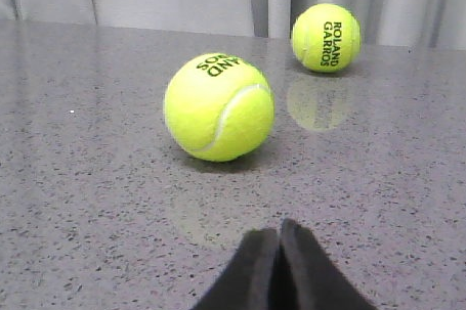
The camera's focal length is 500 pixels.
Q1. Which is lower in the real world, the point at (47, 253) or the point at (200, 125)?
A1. The point at (47, 253).

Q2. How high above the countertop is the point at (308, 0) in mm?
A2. 44 millimetres.

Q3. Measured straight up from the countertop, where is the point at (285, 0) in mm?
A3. 45 millimetres.

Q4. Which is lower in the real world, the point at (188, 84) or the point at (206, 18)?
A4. The point at (206, 18).

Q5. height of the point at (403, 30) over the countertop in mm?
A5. 17 millimetres.

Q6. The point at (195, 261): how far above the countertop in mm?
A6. 0 millimetres.

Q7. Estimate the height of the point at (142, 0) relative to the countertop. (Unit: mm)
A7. 35 millimetres.

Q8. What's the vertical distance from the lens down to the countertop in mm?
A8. 154 millimetres.

